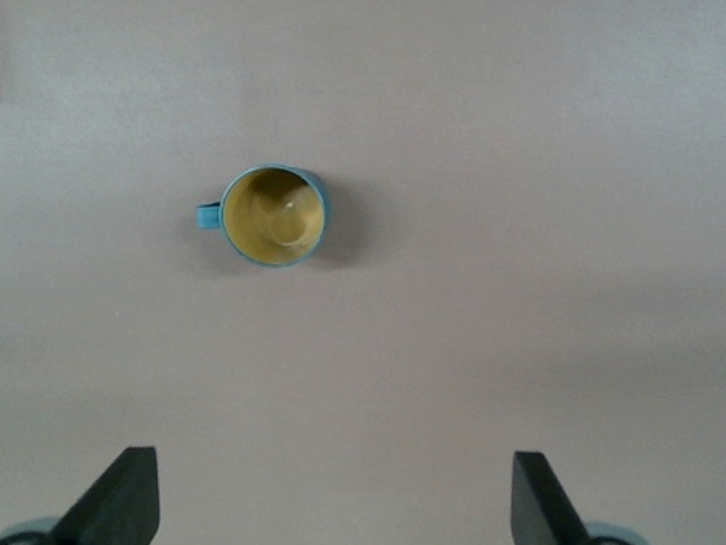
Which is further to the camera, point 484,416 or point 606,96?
point 484,416

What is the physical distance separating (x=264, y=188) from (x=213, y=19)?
0.159 m

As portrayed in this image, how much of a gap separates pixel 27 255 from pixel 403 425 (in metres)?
0.400

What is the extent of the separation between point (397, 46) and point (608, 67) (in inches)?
7.62

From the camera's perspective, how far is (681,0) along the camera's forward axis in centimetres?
52.2

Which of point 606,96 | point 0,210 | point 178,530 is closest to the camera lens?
point 606,96

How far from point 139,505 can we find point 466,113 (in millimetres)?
473

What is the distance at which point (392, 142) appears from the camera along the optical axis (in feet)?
1.820

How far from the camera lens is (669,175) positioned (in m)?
0.551

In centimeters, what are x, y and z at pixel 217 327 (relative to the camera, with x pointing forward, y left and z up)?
(59.2, 14.0, -5.2)

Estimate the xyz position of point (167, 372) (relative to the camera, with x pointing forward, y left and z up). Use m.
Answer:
(0.602, 0.191, -0.098)

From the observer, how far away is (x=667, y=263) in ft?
1.856

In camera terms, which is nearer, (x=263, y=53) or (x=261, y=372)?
(x=263, y=53)

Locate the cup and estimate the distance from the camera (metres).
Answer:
[274, 216], 0.570 metres

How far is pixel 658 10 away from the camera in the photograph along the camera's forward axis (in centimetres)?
52.4

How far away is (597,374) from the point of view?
58.8 cm

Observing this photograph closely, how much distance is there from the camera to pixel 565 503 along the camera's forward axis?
12.4 centimetres

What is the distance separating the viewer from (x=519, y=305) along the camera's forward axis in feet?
1.896
